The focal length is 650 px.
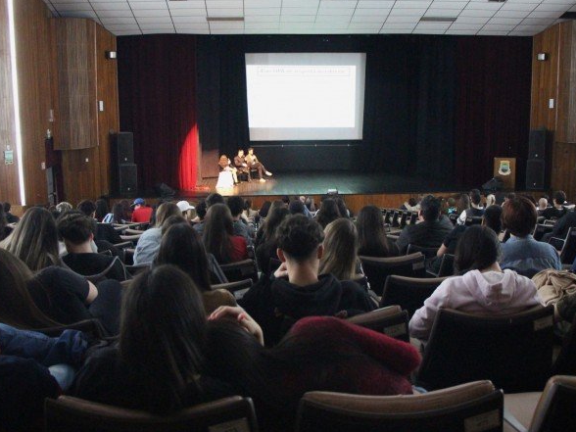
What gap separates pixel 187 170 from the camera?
15.1 m

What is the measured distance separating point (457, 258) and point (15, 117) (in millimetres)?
8752

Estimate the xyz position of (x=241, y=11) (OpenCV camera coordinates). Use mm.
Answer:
(-933, -4105, 13038)

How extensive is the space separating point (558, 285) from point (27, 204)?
916 centimetres

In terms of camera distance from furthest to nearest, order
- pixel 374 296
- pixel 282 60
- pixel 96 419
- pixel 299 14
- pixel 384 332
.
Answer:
pixel 282 60 > pixel 299 14 > pixel 374 296 > pixel 384 332 > pixel 96 419

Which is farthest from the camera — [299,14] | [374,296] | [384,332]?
[299,14]

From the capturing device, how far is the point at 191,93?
49.2 ft

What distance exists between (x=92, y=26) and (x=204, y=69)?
3.18m

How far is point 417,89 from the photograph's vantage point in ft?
55.1

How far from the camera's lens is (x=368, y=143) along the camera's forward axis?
56.4ft

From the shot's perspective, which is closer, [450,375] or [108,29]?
[450,375]

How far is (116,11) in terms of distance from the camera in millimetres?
12817

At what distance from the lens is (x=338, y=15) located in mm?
13406

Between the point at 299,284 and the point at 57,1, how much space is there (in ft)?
36.9

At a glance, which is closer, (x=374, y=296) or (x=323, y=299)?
(x=323, y=299)

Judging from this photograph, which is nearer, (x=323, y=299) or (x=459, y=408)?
(x=459, y=408)

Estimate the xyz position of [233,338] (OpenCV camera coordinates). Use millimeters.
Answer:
(-135, 303, 1620)

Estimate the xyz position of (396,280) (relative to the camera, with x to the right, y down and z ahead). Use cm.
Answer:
(53, 32, 320)

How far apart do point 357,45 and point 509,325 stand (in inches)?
569

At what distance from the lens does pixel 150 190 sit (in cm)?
1478

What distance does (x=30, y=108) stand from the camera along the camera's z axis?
10764 mm

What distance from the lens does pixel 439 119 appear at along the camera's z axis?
16.1 meters

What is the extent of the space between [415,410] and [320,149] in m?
16.0
